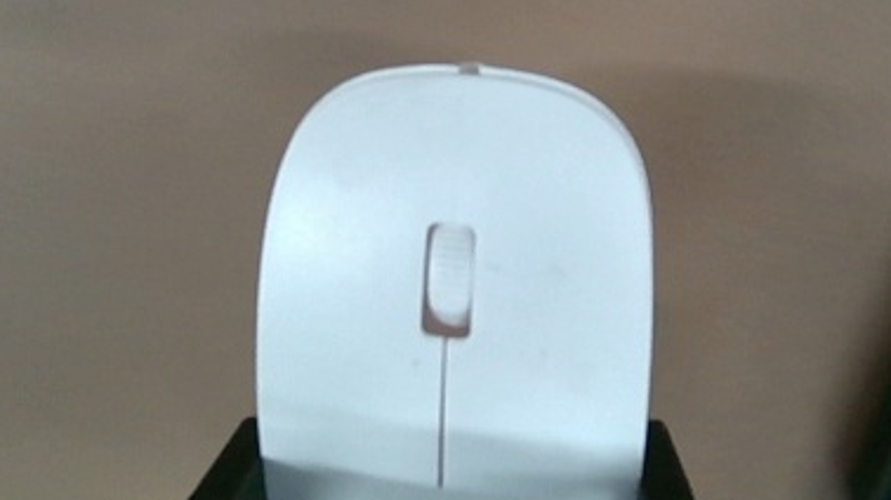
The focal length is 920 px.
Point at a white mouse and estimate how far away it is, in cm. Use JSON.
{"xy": [458, 310], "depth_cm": 12.3}
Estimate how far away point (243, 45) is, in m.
0.197
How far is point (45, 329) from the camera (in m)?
0.228
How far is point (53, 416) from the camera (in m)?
0.235
